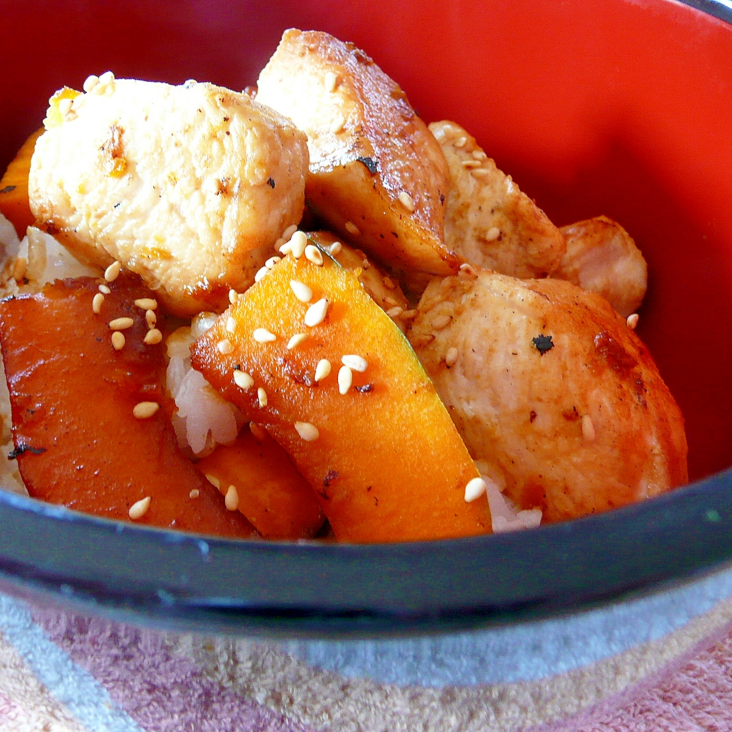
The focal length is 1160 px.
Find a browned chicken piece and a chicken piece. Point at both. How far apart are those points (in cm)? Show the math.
Browned chicken piece: pixel (549, 393), depth ≈ 15.7 cm
Chicken piece: pixel (170, 183), depth ≈ 16.0 cm
Difference across the image ≈ 5.9 cm
Depth difference = 16.0 - 15.7 = 0.3 cm
Distance = √(difference across the image² + depth difference²) = √(5.9² + 0.3²) = 5.9 cm
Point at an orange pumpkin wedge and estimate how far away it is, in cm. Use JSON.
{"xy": [359, 427], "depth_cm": 14.8}
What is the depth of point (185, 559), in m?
0.108
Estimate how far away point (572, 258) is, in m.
0.193
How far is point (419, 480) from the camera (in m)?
0.145
